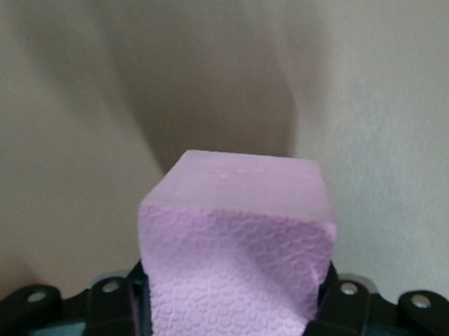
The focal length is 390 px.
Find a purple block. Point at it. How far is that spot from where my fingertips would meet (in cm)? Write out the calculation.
Where the fingertips would meet: pixel (240, 265), depth ≈ 16.4 cm
Purple block: pixel (236, 229), depth ≈ 11.4 cm
Forward = object depth - fingertip depth = 11.4 - 16.4 = -5.0 cm
Right of the fingertips ≈ 0.2 cm
Down from the fingertips ≈ -3.0 cm
Straight-line distance = √(forward² + right² + down²) = √((-5.0)² + 0.2² + (-3.0)²) = 5.8 cm
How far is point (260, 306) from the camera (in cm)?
12.0
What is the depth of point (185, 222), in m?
0.114
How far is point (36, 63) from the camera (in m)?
0.193
